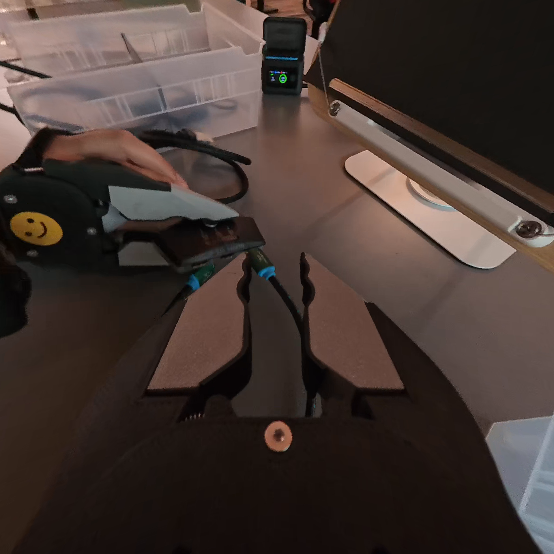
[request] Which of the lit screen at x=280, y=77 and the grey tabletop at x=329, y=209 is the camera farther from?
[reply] The lit screen
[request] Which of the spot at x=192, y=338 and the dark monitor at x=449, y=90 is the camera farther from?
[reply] The dark monitor at x=449, y=90
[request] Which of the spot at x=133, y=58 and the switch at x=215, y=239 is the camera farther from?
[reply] The spot at x=133, y=58
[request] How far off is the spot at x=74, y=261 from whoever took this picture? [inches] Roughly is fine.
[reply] 7 inches
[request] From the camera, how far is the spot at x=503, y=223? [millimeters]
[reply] 161 millimeters
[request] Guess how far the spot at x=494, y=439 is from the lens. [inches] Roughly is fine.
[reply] 6 inches
